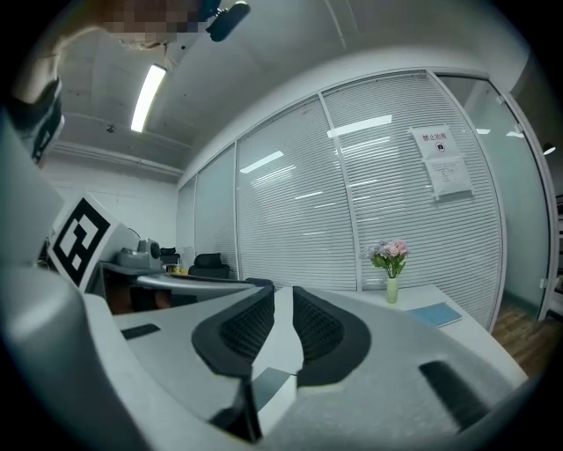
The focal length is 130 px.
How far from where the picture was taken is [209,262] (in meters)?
1.307

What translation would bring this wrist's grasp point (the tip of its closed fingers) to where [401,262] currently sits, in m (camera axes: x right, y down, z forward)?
(0.558, 0.138, 0.375)

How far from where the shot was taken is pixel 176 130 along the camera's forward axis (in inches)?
86.30

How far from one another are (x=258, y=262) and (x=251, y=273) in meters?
0.149

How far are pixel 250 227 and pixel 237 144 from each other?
1063 mm

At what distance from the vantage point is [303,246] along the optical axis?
36.96 inches

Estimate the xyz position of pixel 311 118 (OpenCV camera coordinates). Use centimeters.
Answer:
(24.6, -89.4, 96.2)

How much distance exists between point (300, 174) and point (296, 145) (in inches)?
10.97

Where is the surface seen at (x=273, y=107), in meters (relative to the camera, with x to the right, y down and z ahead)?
(-0.113, -1.260, 1.196)

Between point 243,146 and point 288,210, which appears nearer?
point 288,210

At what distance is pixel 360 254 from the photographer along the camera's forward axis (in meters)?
0.724

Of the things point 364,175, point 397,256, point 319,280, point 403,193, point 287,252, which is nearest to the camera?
point 397,256

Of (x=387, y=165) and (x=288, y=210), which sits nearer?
(x=387, y=165)

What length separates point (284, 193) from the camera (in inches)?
41.40

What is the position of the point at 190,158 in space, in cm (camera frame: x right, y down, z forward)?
(-201.9, -136.9, 237.7)

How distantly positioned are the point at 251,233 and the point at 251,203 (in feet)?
0.969

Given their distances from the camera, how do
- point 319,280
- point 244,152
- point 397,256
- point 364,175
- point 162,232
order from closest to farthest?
point 397,256, point 364,175, point 319,280, point 244,152, point 162,232

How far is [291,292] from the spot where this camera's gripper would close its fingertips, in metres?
0.855

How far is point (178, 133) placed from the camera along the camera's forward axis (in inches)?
89.85

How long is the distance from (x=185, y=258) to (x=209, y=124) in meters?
2.644

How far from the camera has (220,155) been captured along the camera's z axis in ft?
5.469

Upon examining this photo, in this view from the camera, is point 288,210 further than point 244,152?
No

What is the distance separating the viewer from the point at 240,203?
1.329 metres

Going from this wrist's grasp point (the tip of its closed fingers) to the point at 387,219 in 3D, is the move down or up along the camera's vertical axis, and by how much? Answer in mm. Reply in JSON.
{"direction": "up", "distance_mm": 66}

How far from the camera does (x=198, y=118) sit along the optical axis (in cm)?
207.0

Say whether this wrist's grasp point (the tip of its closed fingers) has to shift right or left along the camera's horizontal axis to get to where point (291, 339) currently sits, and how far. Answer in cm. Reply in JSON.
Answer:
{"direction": "right", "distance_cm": 3.7}

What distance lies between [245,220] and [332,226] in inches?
31.82
